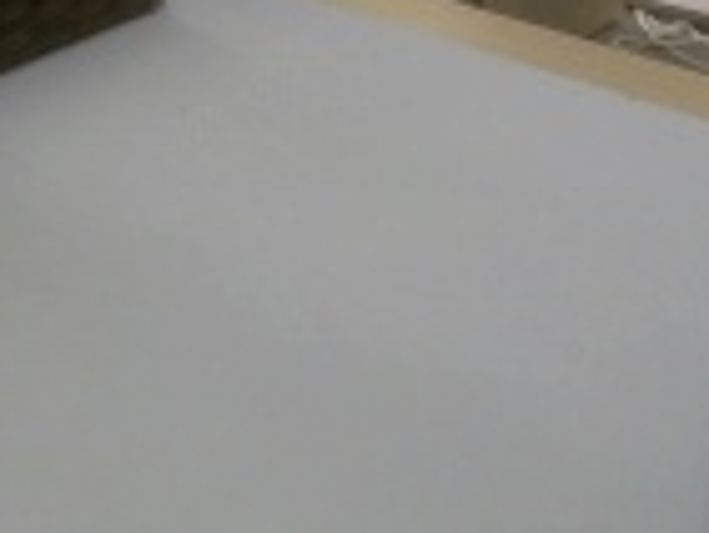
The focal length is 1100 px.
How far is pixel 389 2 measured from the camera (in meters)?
0.618

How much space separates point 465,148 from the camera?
447 millimetres

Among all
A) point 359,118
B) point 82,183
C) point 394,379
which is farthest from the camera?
point 359,118

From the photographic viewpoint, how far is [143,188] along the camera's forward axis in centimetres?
40.4

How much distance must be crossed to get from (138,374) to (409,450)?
81 millimetres

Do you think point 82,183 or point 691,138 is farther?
point 691,138

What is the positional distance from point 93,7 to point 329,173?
16.6 cm

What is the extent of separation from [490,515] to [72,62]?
30.9cm

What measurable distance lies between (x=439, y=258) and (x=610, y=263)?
57 mm

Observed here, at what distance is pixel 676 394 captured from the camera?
32.9cm

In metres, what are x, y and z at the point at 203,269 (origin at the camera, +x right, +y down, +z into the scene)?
(-0.051, 0.001, 0.363)

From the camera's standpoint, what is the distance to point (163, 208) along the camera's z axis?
1.293 feet

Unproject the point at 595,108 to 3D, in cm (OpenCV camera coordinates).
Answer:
(9.9, -6.6, 48.6)

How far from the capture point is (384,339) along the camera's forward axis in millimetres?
340

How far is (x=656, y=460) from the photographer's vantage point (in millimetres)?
305

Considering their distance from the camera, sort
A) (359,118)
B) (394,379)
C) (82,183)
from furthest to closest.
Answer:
(359,118)
(82,183)
(394,379)

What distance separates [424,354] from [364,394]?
0.028 metres

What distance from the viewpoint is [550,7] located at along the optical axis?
213.1cm

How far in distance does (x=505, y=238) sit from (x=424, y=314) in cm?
5.7

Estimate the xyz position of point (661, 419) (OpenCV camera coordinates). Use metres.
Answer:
(0.084, 0.044, 0.319)

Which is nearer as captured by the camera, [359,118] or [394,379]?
[394,379]

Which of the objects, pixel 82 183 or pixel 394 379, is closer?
pixel 394 379

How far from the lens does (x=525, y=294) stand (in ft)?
1.199
